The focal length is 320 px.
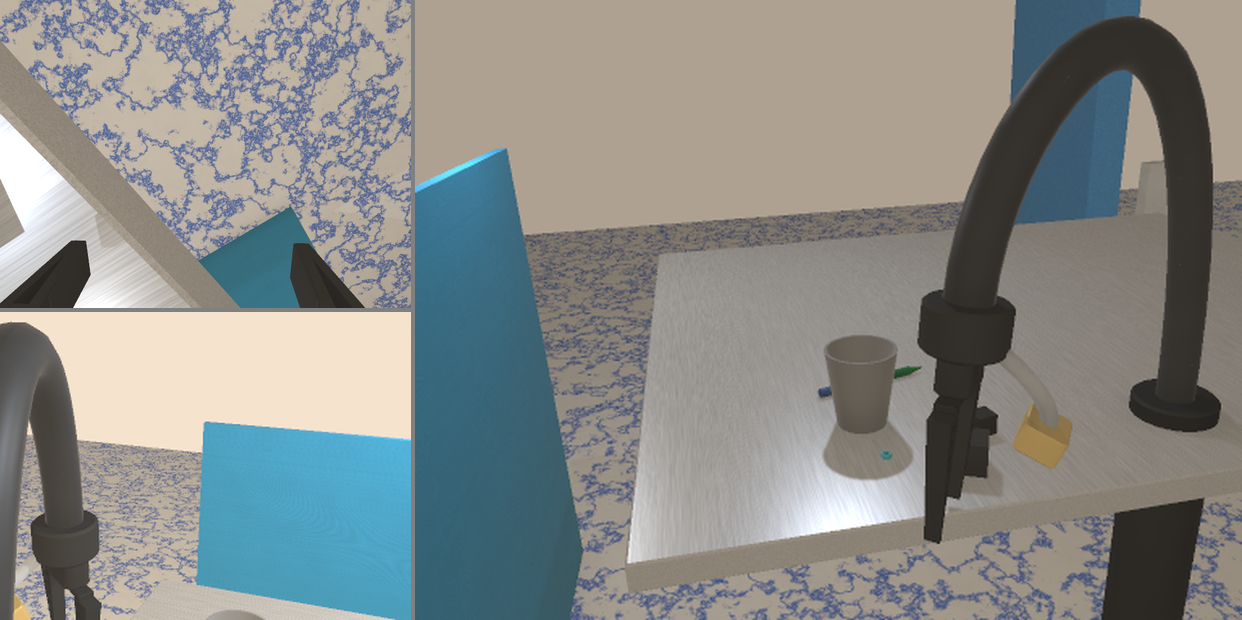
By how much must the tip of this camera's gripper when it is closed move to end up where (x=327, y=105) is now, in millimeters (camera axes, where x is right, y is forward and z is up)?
(329, 750, 163)

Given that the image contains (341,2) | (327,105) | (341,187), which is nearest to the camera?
(341,2)

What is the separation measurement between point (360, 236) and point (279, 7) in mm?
739

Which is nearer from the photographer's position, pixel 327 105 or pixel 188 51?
pixel 188 51

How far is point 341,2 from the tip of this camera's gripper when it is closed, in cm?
83.2

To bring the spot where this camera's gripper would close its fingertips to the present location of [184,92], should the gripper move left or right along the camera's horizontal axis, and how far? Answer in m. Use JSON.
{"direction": "left", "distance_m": 0.048}

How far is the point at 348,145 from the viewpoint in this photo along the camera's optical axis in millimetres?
899

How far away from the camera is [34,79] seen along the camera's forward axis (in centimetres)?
11.6

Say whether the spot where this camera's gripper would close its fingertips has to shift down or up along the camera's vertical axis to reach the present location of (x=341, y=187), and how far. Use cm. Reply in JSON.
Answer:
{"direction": "down", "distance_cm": 6.6}

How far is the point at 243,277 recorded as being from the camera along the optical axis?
850 millimetres

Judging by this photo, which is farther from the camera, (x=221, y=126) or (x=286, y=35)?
(x=221, y=126)

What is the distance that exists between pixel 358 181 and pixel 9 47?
993 mm

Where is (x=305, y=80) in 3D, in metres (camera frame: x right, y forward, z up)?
(0.257, 0.825, 0.189)

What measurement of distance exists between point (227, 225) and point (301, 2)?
2.104 feet

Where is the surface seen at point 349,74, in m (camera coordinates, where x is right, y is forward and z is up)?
(0.371, 0.824, 0.206)

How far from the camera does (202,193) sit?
936mm

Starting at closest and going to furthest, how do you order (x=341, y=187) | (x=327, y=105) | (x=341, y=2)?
1. (x=341, y=2)
2. (x=327, y=105)
3. (x=341, y=187)

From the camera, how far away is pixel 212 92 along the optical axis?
0.82m

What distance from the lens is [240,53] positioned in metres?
0.79

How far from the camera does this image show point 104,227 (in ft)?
0.36

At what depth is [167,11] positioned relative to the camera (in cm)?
75.0

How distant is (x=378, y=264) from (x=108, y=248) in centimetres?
118.5

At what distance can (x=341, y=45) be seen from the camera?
79.6 cm

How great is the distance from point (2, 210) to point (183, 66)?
2.404 feet

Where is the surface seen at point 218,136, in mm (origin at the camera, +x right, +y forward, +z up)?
(36, 872, 48)

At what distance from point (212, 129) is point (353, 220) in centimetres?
53.3
